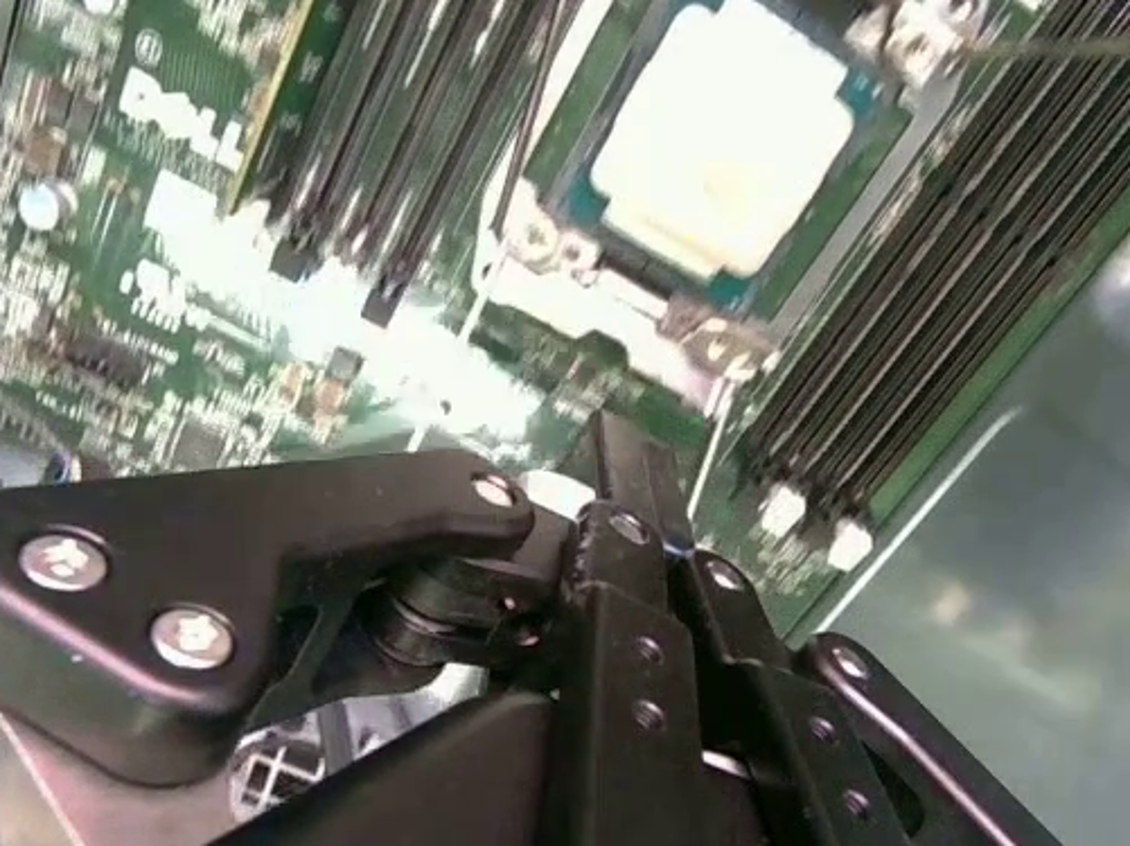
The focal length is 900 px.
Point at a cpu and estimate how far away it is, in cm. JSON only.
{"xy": [738, 122], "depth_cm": 18.2}
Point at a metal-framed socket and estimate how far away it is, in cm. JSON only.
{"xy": [707, 325], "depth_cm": 20.4}
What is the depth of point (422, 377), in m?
0.22
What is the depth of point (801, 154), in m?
0.18
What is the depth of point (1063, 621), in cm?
17.3
